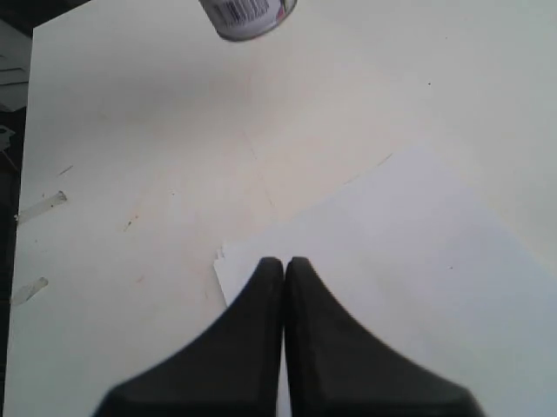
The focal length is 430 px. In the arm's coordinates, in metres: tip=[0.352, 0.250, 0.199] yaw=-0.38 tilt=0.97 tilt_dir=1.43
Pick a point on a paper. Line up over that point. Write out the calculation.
Paper: pixel (420, 262)
Spot straight below the gripper: (373, 405)
Error right in the picture ≈ 0.047 m
Error up in the picture ≈ 0.100 m
Picture right, in the arm's axes = (cos(yaw), sin(yaw)) = (cos(-0.38), sin(-0.38)) = (0.929, -0.371)
Picture up, in the arm's axes = (-sin(yaw), cos(yaw)) = (0.371, 0.929)
Move = error right * picture right + error up * picture up = 0.047 * (0.929, -0.371) + 0.100 * (0.371, 0.929) = (0.081, 0.075) m
Target = tip + move = (0.352, 0.250) + (0.081, 0.075) = (0.433, 0.325) m
Length of the move = sqrt(0.081^2 + 0.075^2) = 0.110 m
Lined up to begin with (within 0.02 m)? 0.110 >= 0.02, so no
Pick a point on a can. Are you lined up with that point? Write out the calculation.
Can: pixel (240, 21)
Spot straight below the gripper: (373, 405)
Error right in the picture ≈ -0.058 m
Error up in the picture ≈ 0.256 m
Picture right, in the arm's axes = (cos(yaw), sin(yaw)) = (cos(-0.38), sin(-0.38)) = (0.929, -0.371)
Picture up, in the arm's axes = (-sin(yaw), cos(yaw)) = (0.371, 0.929)
Move = error right * picture right + error up * picture up = -0.058 * (0.929, -0.371) + 0.256 * (0.371, 0.929) = (0.041, 0.259) m
Target = tip + move = (0.352, 0.250) + (0.041, 0.259) = (0.393, 0.509) m
Length of the move = sqrt(0.041^2 + 0.259^2) = 0.262 m
Lined up (within 0.02 m)? 0.262 >= 0.02, so no
